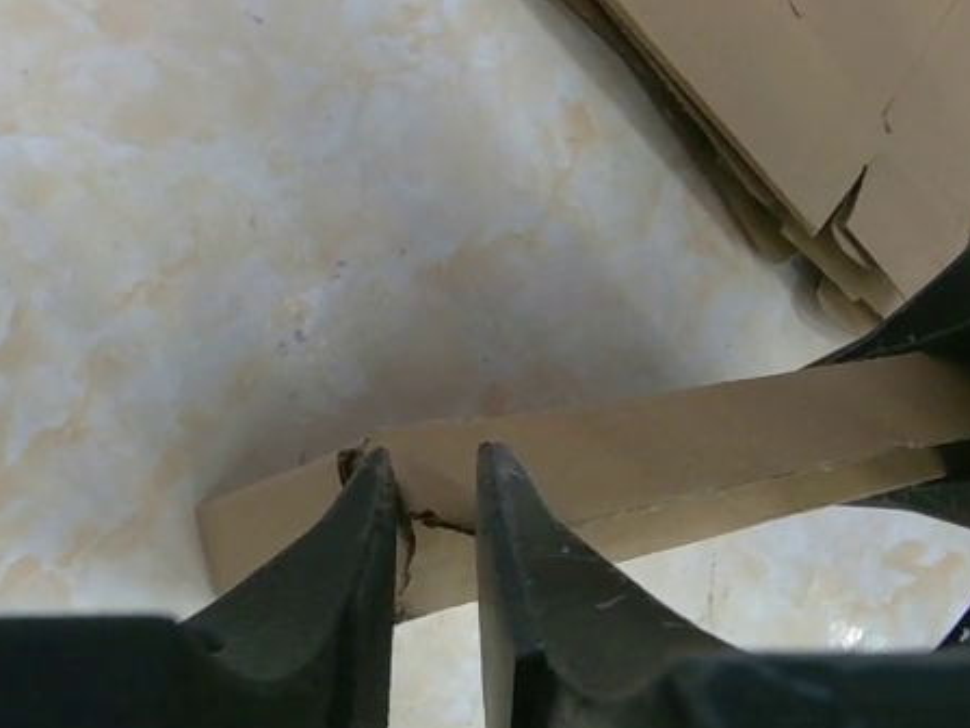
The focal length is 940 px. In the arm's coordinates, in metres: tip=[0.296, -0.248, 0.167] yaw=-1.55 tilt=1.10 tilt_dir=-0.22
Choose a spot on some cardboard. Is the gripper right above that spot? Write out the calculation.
Cardboard: pixel (672, 469)
Going straight down, the gripper lands at: (231, 488)
Error right in the picture ≈ 0.057 m
Error up in the picture ≈ 0.001 m
Picture right, in the arm's axes = (cos(yaw), sin(yaw)) = (cos(-1.55), sin(-1.55)) = (0.021, -1.000)
Picture up, in the arm's axes = (-sin(yaw), cos(yaw)) = (1.000, 0.021)
Move = error right × picture right + error up × picture up = 0.057 × (0.021, -1.000) + 0.001 × (1.000, 0.021) = (0.002, -0.057) m
Goal = tip + move = (0.296, -0.248) + (0.002, -0.057) = (0.298, -0.305) m
Distance to move = √(0.002² + (-0.057)²) = 0.057 m
Lined up (within 0.02 m)? 0.057 ≥ 0.02, so no
